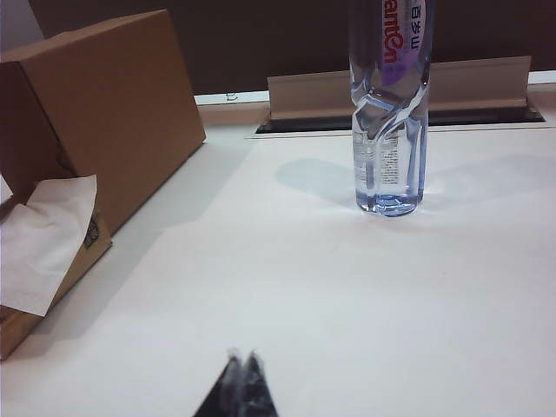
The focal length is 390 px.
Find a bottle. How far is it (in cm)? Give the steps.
Position in the image: (387, 131)
Edges: (355, 108), (427, 108)
Span in the image = 427 − 355 = 72 px
Physical span ≈ 5.6 cm
Distance from the camera = focal length × physical span / span in the image = 390 × 5.6 / 72 = 30.3 cm
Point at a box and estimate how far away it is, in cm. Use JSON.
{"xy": [113, 104], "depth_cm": 38.7}
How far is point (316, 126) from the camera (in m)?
0.565
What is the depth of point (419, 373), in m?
0.230
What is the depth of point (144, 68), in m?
0.431
